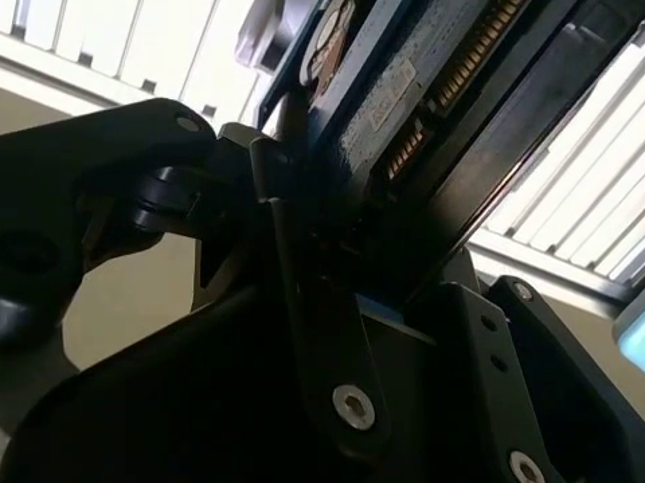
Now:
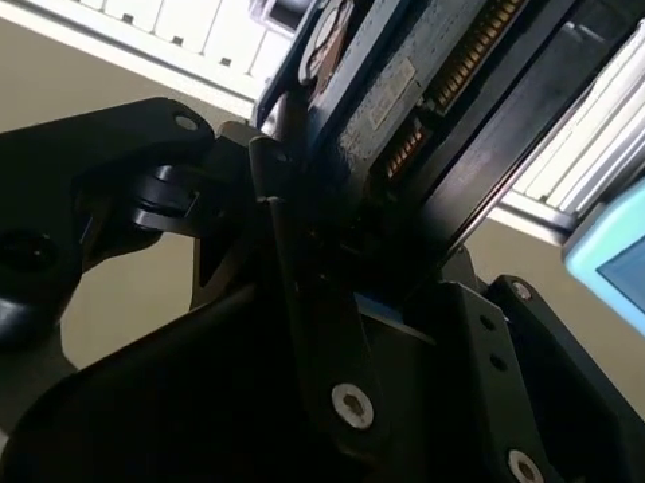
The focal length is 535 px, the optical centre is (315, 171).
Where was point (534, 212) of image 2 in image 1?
[579, 281]
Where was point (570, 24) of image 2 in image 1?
moved
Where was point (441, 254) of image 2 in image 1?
on the gripper
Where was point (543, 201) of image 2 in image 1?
[591, 269]
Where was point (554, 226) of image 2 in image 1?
[603, 296]
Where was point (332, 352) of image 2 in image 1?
on the gripper
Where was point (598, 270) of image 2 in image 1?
out of view
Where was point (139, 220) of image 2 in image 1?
on the gripper
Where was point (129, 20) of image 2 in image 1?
[89, 63]
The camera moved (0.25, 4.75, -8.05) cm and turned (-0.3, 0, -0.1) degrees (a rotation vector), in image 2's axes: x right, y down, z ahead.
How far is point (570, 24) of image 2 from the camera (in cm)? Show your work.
Match in image 1: it moved, so can't triangulate
Depth by eye ≈ 9.0 cm
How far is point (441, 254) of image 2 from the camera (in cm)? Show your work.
Match in image 1: it moves with the camera, so can't triangulate
Depth by eye ≈ 10.8 cm
